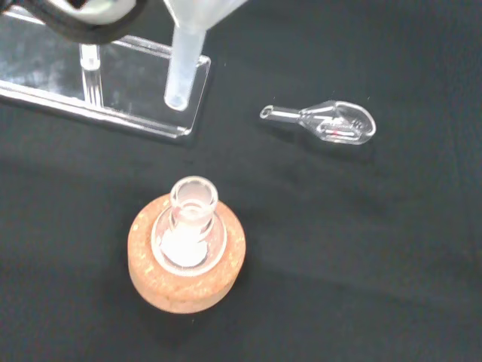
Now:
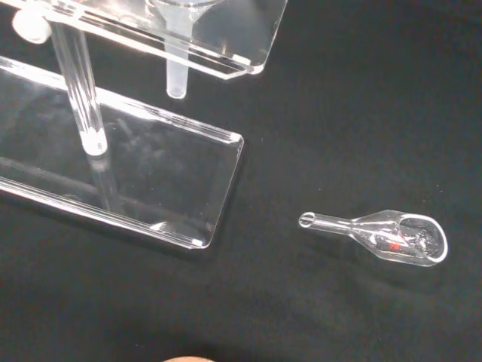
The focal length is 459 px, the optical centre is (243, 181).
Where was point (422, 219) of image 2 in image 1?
[354, 107]
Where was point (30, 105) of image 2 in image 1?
[33, 36]
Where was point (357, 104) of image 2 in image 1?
[298, 38]
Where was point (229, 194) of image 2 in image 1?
[202, 99]
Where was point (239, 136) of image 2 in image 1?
[207, 59]
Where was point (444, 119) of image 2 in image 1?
[367, 48]
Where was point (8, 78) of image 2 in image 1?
[13, 18]
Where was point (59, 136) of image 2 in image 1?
[59, 58]
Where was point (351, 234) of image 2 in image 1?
[301, 122]
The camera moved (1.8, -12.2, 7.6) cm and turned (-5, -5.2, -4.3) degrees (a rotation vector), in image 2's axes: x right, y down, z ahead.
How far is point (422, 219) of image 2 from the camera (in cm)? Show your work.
In image 1: (354, 107)
Lens distortion: small
Without the rotation = (354, 107) rotated by (5, 5.2, 4.3) degrees = (409, 73)
Parallax in y = 73 - 219 = -146 px
Pixels from centre = 73 - 181 = -108 px
Depth = (focal length * move down - pixels from centre * move ahead) / parallax = (459 * (-12.2) - (-108) * 7.6) / (-146) = (-5599.8 - (-820.8)) / (-146) = -4779 / (-146) = 32.7 cm
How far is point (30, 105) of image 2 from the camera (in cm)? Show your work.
In image 1: (33, 36)
Lens distortion: small
Without the rotation = (33, 36) rotated by (5, 5.2, 4.3) degrees = (88, -17)
Parallax in y = -17 - 105 = -122 px
Pixels from centre = -17 - 181 = -198 px
Depth = (focal length * move down - pixels from centre * move ahead) / parallax = (459 * (-12.2) - (-198) * 7.6) / (-122) = (-5599.8 - (-1504.8)) / (-122) = -4095 / (-122) = 33.6 cm
